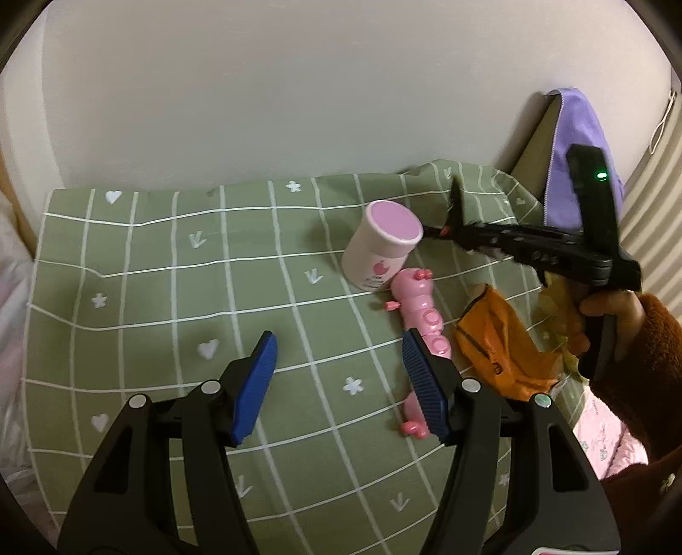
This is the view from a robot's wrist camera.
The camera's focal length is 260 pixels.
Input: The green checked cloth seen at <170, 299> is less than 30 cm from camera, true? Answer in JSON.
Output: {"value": true}
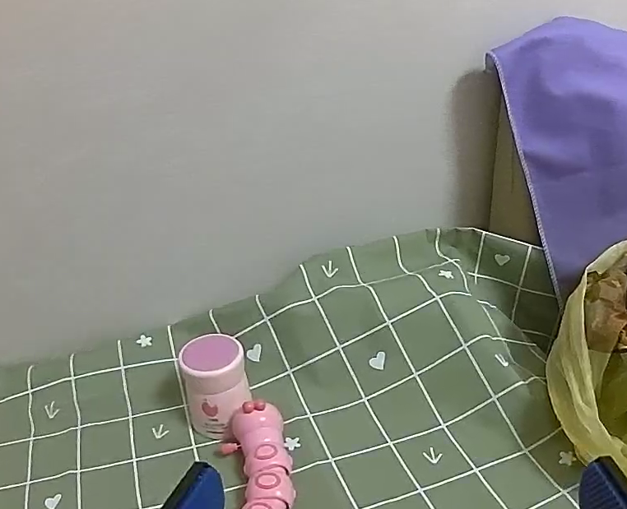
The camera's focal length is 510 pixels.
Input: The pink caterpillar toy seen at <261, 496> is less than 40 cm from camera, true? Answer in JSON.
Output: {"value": true}
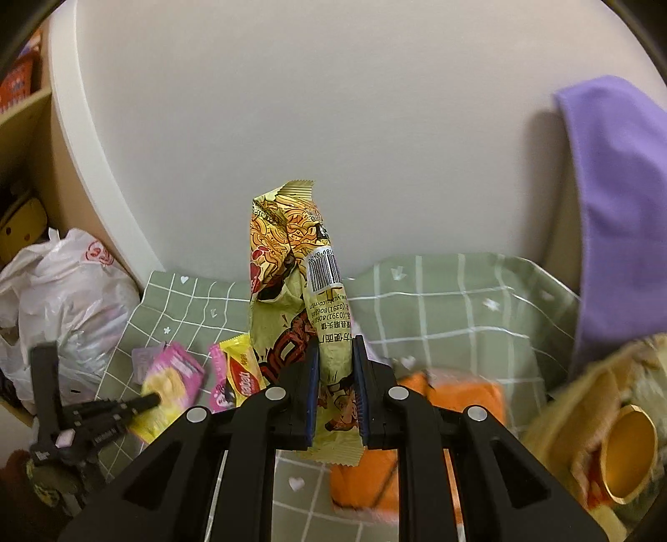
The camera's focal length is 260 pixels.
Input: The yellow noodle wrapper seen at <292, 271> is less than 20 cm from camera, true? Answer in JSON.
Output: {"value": true}
